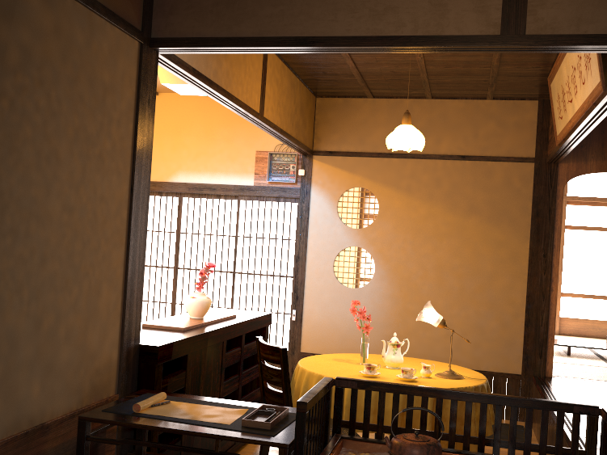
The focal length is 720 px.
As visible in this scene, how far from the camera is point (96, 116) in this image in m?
3.07

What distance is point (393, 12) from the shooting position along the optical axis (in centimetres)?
326

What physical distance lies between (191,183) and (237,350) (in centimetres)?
307

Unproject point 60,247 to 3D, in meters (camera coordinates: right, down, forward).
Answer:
(-0.97, 0.08, 2.85)

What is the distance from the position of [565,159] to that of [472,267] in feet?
4.32

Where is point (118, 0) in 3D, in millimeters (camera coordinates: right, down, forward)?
(-830, -1018, 3207)

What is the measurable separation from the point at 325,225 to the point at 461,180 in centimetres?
141

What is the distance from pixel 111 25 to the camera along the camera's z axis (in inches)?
124

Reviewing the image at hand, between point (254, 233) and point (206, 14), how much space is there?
6.03 meters

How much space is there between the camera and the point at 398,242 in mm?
7085

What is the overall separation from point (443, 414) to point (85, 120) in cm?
281

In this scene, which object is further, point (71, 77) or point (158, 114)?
point (158, 114)

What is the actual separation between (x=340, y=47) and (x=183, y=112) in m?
4.58

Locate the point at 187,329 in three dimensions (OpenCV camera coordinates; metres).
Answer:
(-0.69, 0.61, 4.25)

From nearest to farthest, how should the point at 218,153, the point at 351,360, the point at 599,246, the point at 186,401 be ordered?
the point at 186,401
the point at 351,360
the point at 218,153
the point at 599,246

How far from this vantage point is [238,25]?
342cm

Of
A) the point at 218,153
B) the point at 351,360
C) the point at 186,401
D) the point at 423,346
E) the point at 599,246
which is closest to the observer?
the point at 186,401

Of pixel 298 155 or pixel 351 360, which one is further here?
pixel 298 155

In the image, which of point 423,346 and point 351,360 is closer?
point 351,360

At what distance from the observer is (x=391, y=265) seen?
709cm

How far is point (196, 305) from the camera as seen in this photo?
185 inches

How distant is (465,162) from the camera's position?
6.97 meters

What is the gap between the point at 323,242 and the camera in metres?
7.25
